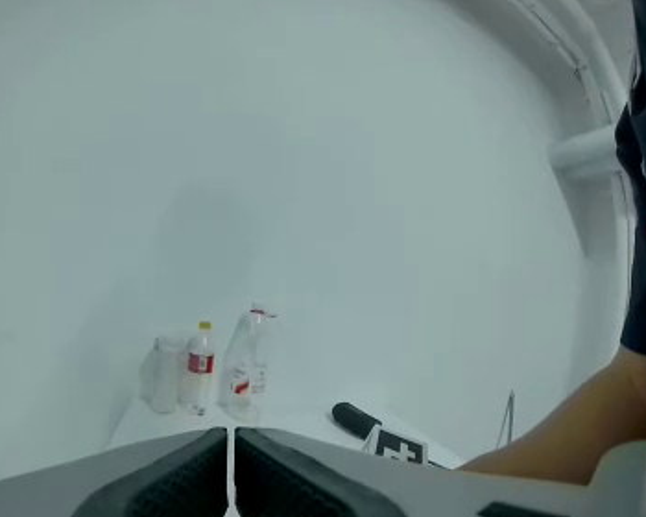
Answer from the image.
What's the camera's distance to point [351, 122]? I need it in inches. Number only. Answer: 35
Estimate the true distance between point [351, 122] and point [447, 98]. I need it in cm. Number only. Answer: 54
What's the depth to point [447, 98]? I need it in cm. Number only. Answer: 113
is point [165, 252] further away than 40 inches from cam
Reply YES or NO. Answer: NO
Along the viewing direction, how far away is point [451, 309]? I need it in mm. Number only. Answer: 1007
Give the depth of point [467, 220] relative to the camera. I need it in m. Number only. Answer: 1.08
